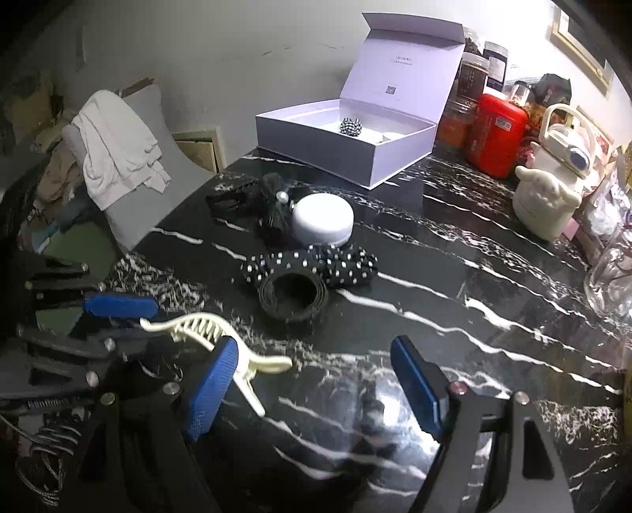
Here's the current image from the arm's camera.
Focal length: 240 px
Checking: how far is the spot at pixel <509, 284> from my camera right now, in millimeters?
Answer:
The estimated depth of the spot at pixel <509, 284> from the camera is 182 millimeters.
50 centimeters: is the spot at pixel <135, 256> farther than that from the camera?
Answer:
no
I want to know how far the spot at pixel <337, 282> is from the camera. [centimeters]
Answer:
In this image, the depth of the spot at pixel <337, 282> is roughly 16.9 centimeters.
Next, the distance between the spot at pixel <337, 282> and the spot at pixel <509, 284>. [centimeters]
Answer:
Going straight from the spot at pixel <337, 282> to the spot at pixel <509, 284> covers 17.7 centimeters.
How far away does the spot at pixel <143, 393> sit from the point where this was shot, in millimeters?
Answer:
The estimated depth of the spot at pixel <143, 393> from the camera is 123 millimeters.
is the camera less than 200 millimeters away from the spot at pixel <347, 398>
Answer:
yes
